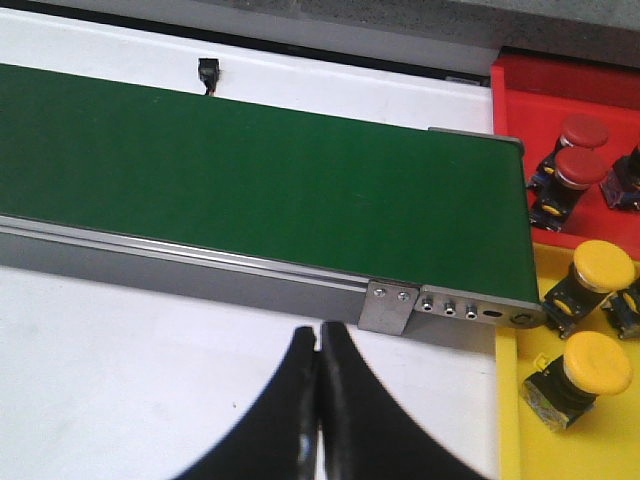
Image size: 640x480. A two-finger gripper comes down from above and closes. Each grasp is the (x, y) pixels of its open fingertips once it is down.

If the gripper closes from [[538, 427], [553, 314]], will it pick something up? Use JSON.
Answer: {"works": false, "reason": "blocked"}

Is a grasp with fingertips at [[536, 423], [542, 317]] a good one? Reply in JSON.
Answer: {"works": false, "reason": "slips"}

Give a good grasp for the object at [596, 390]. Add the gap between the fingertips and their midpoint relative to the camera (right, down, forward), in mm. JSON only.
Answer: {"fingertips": [[540, 340], [615, 422]], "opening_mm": 59, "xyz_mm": [159, 93, 305]}

